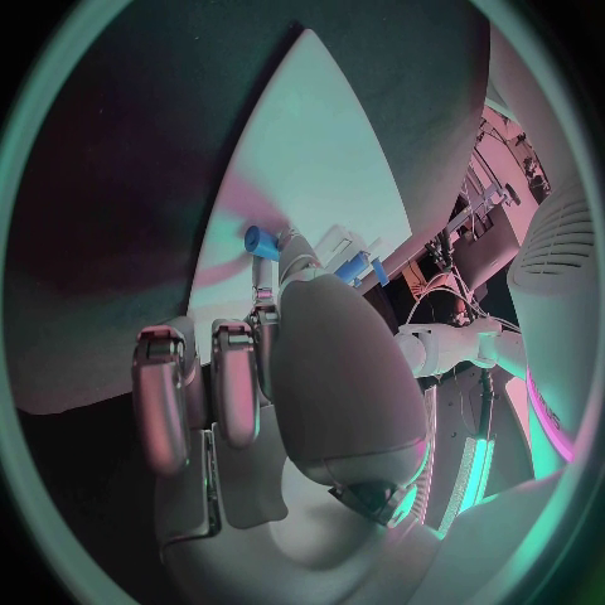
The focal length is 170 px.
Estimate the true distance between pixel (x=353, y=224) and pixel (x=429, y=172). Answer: My estimate is 12.4 centimeters.
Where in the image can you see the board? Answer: (x=315, y=153)
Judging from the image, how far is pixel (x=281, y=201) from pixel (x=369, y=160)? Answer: approx 7.0 centimeters
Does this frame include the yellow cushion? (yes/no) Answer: no
